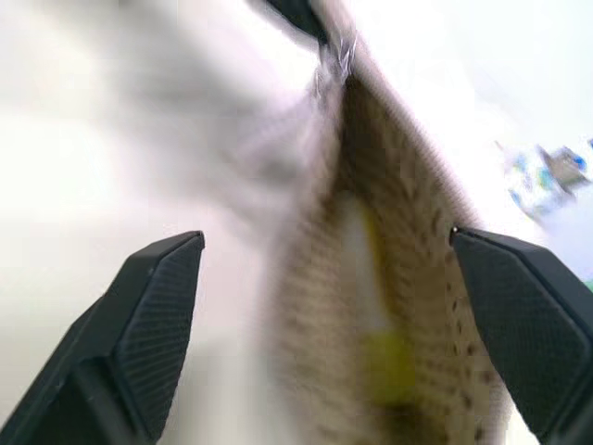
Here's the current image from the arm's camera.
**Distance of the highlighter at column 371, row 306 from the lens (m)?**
0.182 m

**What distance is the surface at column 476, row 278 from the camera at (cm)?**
9.0 cm

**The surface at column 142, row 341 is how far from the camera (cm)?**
6.3 cm

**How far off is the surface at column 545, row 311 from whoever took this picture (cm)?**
6.4 cm

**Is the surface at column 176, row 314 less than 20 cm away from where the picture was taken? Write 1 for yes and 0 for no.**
1

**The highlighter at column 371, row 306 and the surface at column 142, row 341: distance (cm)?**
13.8 cm

